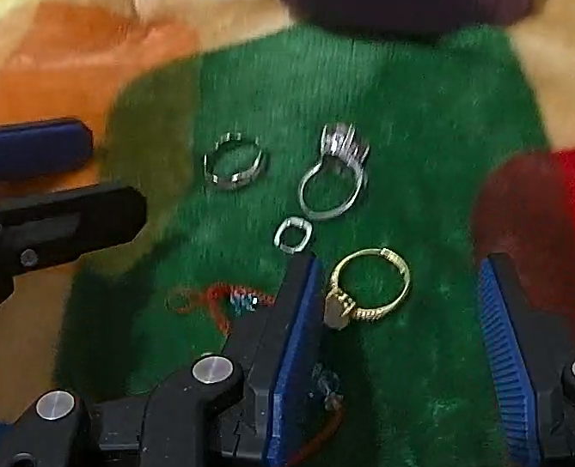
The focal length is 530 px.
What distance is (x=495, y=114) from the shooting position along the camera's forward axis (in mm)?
149

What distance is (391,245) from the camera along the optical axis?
0.141 metres

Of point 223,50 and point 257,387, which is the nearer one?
point 257,387

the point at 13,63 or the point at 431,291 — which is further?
the point at 13,63

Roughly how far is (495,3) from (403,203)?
0.257ft

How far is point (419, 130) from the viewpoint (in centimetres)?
15.6

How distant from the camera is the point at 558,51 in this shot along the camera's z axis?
145 mm

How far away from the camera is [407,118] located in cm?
16.1

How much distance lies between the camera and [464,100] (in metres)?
0.155

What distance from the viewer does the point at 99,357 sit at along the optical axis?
146 mm

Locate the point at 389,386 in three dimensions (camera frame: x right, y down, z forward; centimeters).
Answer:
(2.3, 3.7, 12.2)

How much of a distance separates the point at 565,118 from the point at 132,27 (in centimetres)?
20.1

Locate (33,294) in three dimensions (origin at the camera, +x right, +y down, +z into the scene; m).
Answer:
(-0.083, 0.022, 0.158)

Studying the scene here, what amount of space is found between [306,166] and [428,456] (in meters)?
0.092

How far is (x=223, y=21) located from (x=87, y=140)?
0.086 metres

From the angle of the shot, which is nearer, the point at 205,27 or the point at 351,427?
the point at 351,427

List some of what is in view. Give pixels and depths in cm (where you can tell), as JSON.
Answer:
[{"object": "gold ring", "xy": [369, 289]}, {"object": "red cord bracelet", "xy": [214, 302]}, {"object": "small silver link", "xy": [293, 233], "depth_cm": 15.2}, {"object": "plain silver band", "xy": [235, 162]}, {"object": "stone-set silver ring", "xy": [336, 173]}]

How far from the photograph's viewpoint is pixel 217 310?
0.145 metres
